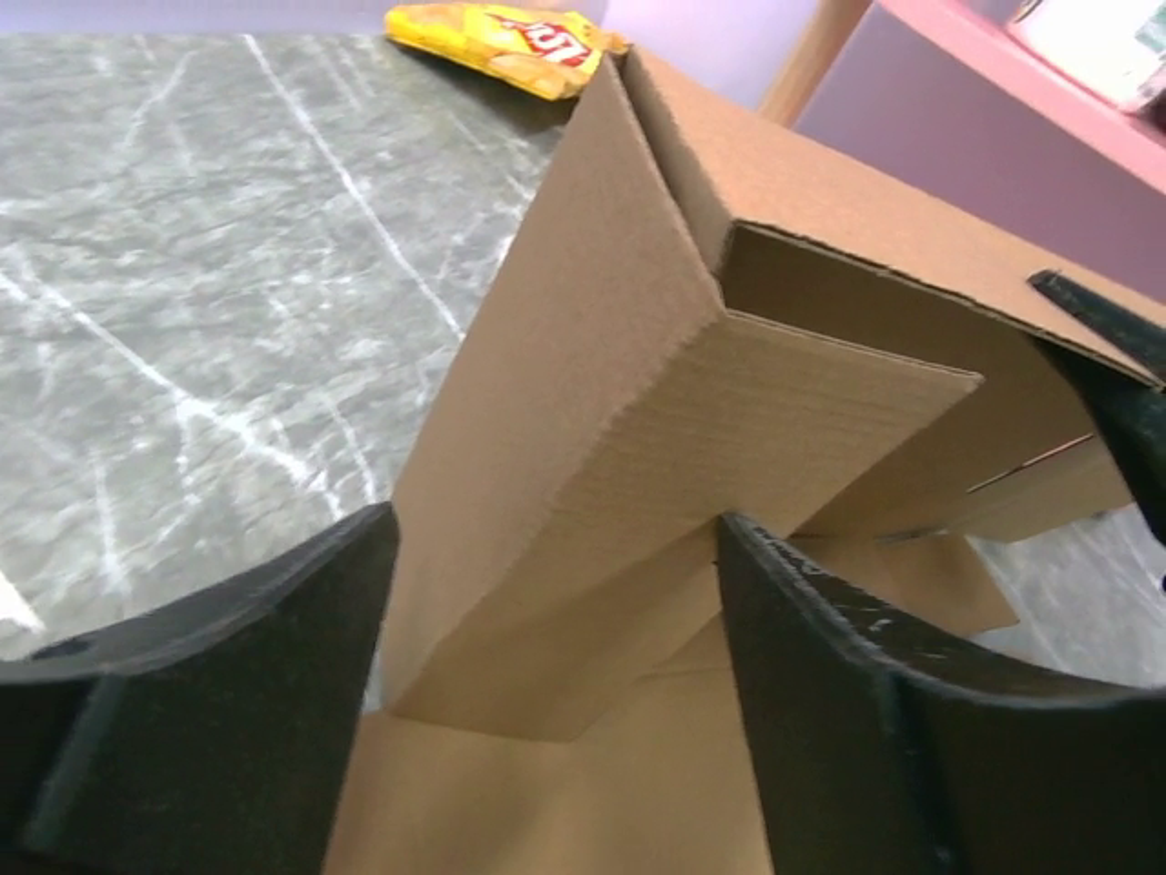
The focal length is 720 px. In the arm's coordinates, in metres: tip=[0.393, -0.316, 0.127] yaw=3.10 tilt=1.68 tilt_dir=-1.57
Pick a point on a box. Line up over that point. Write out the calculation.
Box: at (731, 319)
Where the gripper would land: (552, 526)
Error right in the image ≈ 0.001 m
Error up in the image ≈ -0.014 m (as if seen from straight overhead; perspective puts the point's pixel above the landing spot)
Image right, in the arm's axes = (cos(yaw), sin(yaw)) = (cos(3.10), sin(3.10)) = (-0.999, 0.042)
Image up, in the arm's axes = (-sin(yaw), cos(yaw)) = (-0.042, -0.999)
Move = error right × image right + error up × image up = 0.001 × (-0.999, 0.042) + (-0.014) × (-0.042, -0.999) = (0.000, 0.014) m
New position = tip + move = (0.393, -0.316) + (0.000, 0.014) = (0.393, -0.302) m
Distance to move = √(0.000² + 0.014²) = 0.014 m
Already lined up (within 0.02 m)? 0.014 < 0.02, so yes
